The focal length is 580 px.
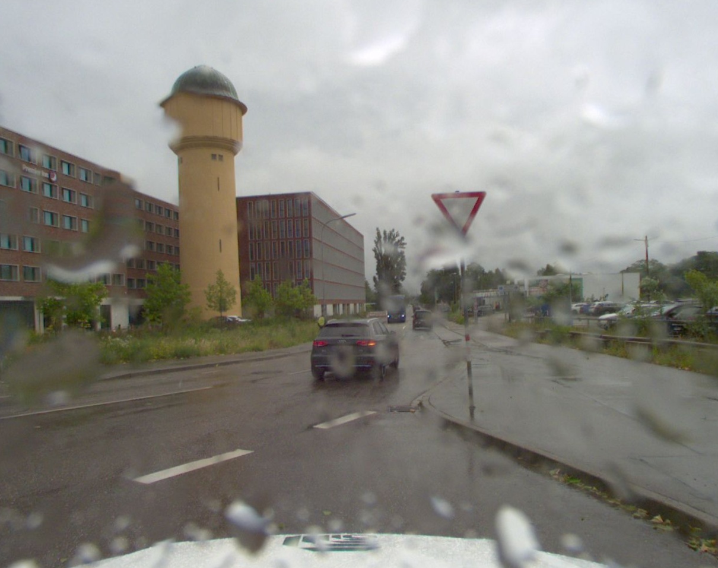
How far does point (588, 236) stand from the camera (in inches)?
340

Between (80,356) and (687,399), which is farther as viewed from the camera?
(80,356)

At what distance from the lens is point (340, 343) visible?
13.1 meters

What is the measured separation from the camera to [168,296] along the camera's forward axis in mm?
36477

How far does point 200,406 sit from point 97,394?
321cm

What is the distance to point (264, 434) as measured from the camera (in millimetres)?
7118

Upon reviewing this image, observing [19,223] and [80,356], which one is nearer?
[80,356]

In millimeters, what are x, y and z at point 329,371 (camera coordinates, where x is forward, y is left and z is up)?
(12979, 739, -1977)

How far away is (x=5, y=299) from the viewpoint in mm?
52701

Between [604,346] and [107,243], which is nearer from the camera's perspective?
[604,346]

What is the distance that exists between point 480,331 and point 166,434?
39015mm

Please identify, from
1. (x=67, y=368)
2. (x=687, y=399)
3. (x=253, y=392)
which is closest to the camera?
(x=687, y=399)

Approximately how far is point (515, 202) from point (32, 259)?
59.9m

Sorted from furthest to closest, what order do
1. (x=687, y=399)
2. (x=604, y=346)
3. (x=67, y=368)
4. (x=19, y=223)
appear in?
(x=19, y=223)
(x=604, y=346)
(x=67, y=368)
(x=687, y=399)

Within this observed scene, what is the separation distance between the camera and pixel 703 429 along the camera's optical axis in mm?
6371

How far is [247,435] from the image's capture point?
7.08m

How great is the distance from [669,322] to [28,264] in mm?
56457

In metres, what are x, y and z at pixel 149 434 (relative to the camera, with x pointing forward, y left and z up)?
(7.13, 2.72, -1.91)

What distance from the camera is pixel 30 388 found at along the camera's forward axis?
1595cm

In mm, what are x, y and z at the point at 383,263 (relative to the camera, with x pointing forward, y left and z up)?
(8953, -325, 298)

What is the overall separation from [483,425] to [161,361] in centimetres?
1523

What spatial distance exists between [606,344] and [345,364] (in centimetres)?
1067

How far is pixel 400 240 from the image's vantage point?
907 centimetres
